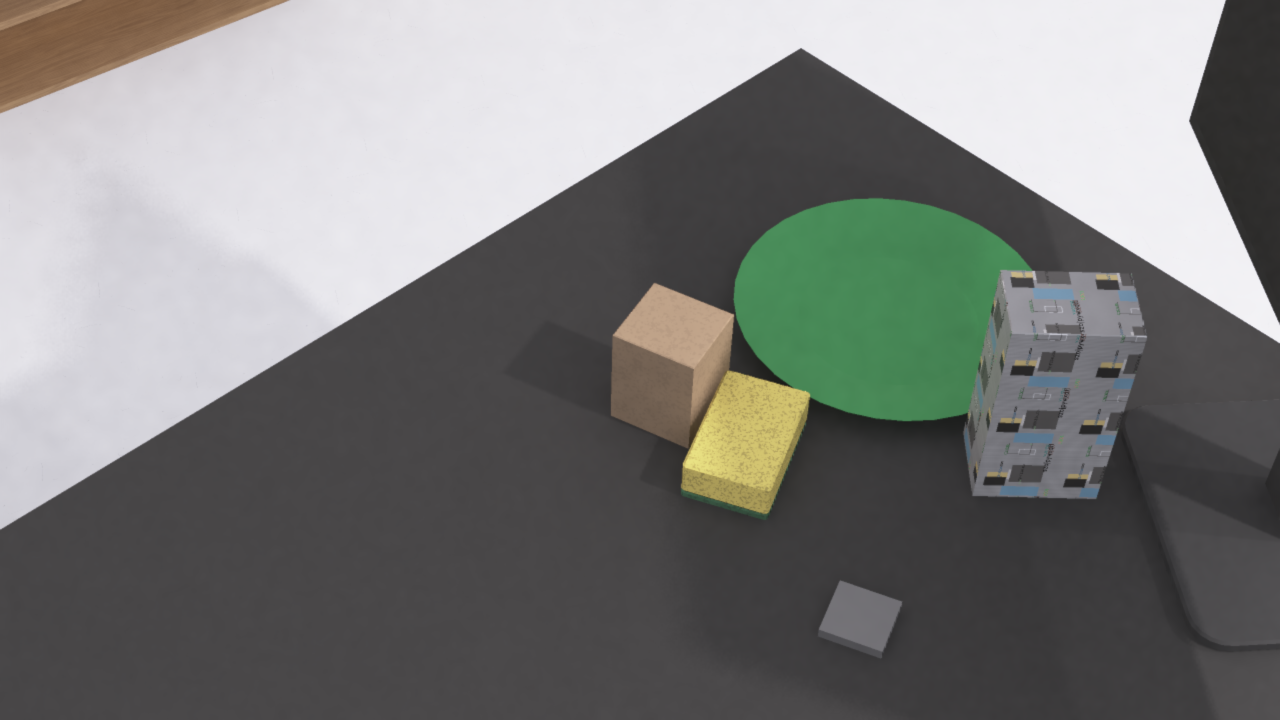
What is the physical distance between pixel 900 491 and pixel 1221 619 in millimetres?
238

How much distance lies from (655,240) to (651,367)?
222 mm

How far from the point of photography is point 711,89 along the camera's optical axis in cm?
303.6

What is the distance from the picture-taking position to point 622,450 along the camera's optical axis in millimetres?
1385

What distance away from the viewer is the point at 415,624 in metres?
1.273

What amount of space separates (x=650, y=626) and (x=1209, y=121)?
0.574 meters

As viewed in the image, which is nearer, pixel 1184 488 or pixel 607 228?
pixel 1184 488

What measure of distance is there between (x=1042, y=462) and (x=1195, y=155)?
1766 mm

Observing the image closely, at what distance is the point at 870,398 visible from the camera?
4.629 feet

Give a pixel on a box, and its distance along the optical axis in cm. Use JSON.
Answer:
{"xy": [669, 363], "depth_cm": 133.4}

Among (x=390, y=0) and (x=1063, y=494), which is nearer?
(x=1063, y=494)

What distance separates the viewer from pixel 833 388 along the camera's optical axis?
1.416m

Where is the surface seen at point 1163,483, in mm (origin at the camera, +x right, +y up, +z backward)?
(381, -90, -1364)

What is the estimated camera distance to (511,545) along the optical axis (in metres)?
1.322

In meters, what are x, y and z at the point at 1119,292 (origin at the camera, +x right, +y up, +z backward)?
(0.325, 0.046, -1.270)

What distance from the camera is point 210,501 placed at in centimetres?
134.2

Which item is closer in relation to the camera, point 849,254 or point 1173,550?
point 1173,550

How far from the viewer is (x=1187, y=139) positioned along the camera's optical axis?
9.777 ft
